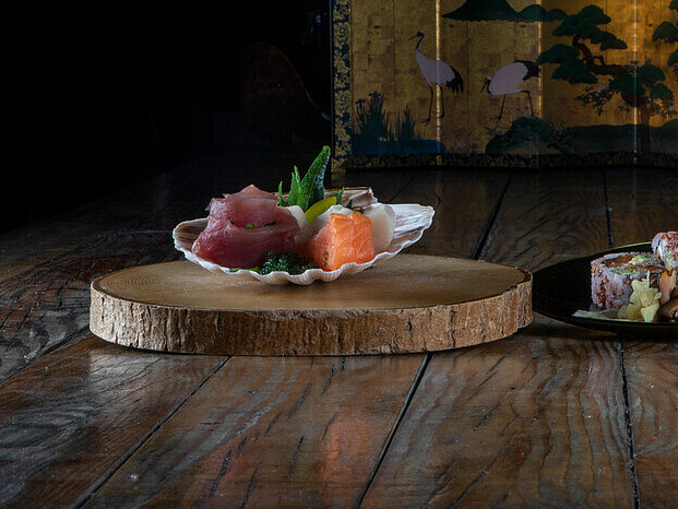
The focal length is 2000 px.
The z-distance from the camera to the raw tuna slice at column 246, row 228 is 115.4 cm.
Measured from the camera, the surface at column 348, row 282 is 116.6 cm away.
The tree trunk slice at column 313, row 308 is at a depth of 109.6 cm.
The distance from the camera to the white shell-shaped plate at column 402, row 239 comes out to 124.2 cm.
